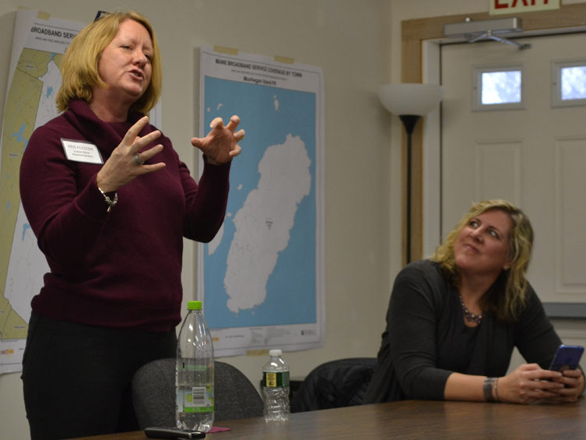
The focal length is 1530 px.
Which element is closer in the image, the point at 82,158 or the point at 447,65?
the point at 82,158

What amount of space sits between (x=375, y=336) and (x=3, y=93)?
362 centimetres

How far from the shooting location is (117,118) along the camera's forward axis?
3.80 meters

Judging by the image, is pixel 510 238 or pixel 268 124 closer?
pixel 510 238

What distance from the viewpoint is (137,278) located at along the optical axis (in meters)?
3.49

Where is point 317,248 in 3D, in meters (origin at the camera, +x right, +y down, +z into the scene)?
(0.12, 0.14, 7.49)

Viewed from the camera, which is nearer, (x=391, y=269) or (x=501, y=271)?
(x=501, y=271)

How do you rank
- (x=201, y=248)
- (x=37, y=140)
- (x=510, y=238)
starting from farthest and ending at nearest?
1. (x=201, y=248)
2. (x=510, y=238)
3. (x=37, y=140)

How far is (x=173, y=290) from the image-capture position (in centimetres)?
361

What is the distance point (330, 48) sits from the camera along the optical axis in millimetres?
7723

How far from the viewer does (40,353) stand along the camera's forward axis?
3.42 m

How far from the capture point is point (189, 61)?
6.35 m

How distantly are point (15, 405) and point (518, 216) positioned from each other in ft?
5.85

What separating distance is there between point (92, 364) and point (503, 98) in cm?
515

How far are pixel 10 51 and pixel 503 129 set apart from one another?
3.71 m

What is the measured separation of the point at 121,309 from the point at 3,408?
1766 millimetres

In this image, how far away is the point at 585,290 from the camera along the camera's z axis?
25.6ft

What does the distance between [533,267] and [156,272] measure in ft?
15.5

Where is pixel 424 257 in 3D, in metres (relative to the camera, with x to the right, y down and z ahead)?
(0.71, 0.20, 8.29)

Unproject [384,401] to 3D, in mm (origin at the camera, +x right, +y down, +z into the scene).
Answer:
(273, 543, 4591)

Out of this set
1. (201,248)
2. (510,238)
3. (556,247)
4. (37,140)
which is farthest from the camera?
(556,247)

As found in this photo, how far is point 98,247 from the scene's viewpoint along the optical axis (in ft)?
11.3

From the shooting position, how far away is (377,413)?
356 centimetres
